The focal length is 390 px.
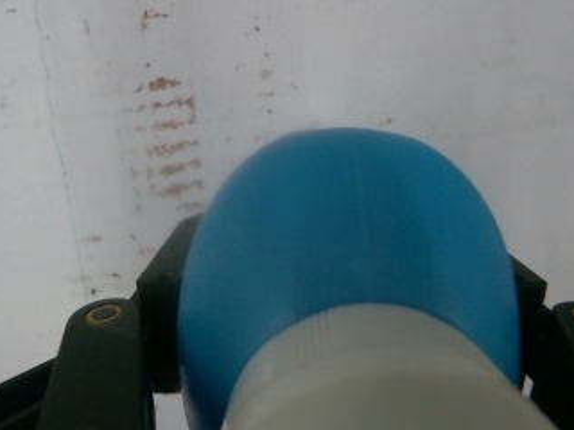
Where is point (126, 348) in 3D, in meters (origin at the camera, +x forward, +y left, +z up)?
(0.065, 0.027, -0.023)

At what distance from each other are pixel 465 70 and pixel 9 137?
0.767 ft

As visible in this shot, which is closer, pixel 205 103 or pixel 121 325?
pixel 121 325

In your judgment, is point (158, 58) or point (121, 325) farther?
point (158, 58)

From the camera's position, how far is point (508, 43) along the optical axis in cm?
19.7

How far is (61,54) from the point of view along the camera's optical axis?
18.8 cm

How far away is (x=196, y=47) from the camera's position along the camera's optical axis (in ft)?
0.624

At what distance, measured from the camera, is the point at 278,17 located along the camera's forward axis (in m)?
0.189

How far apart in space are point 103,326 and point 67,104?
0.531 feet

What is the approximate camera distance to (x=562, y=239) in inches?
8.41

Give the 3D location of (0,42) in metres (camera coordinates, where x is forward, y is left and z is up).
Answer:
(0.185, 0.138, 0.083)

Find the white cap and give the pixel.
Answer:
(388, 377)

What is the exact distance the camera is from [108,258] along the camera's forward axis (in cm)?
20.9

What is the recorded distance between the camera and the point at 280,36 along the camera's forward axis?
191 millimetres

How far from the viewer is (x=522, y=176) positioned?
0.209m

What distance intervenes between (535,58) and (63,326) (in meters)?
0.290

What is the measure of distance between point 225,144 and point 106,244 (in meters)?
0.084

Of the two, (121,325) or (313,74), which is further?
(313,74)
